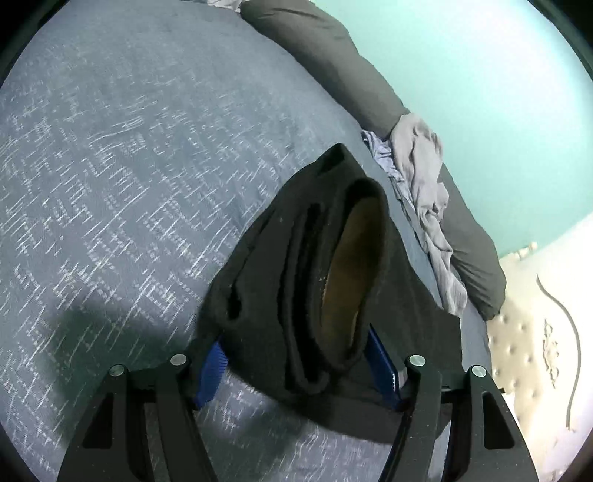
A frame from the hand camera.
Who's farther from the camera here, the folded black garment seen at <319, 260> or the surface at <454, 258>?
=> surface at <454, 258>
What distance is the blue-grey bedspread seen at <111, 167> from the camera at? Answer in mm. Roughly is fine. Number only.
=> 91
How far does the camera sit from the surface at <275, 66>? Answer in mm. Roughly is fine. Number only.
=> 379
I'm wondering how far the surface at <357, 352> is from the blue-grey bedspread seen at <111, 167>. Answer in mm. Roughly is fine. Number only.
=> 162
